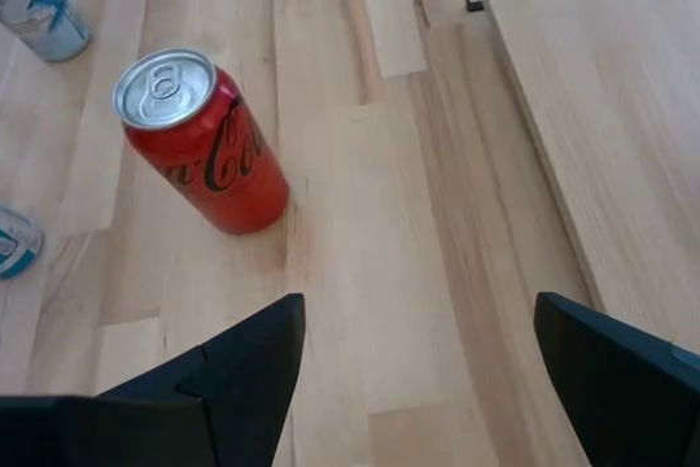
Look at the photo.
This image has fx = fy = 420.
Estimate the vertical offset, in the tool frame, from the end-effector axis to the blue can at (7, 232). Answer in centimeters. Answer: Go 4.7 cm down.
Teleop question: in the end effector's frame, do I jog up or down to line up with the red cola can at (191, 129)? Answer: Shift up.
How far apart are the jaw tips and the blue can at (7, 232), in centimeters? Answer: I'd put it at 34.0 cm.
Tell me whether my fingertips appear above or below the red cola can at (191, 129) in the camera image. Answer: In the camera image, the fingertips are below the red cola can at (191, 129).
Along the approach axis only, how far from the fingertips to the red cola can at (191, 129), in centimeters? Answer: Around 12.1 cm to go.
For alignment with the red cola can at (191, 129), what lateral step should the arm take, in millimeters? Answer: It's 109 mm to the left.
